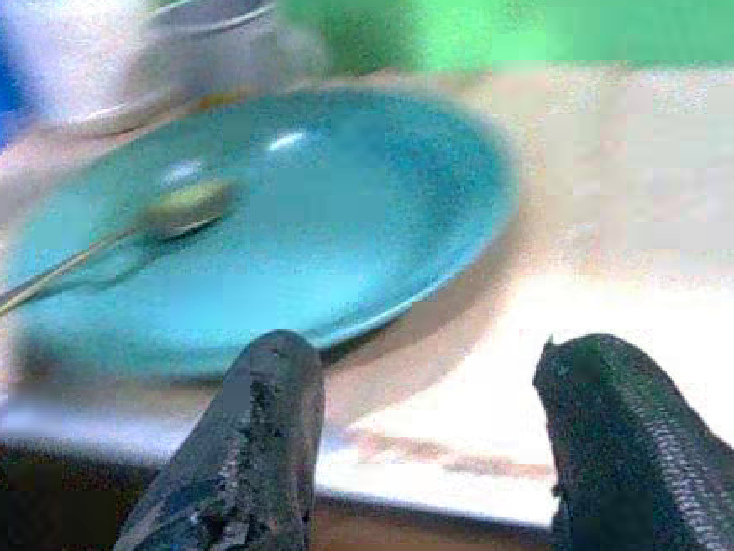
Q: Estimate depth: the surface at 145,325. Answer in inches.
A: I'd say 11.3 in.
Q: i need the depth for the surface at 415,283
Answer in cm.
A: 25.9 cm from the camera.
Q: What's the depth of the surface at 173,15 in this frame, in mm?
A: 444 mm or so.
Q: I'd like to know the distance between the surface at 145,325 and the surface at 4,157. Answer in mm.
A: approx 296 mm
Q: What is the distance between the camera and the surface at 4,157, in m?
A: Around 0.505 m.
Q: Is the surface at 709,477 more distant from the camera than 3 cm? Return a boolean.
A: True
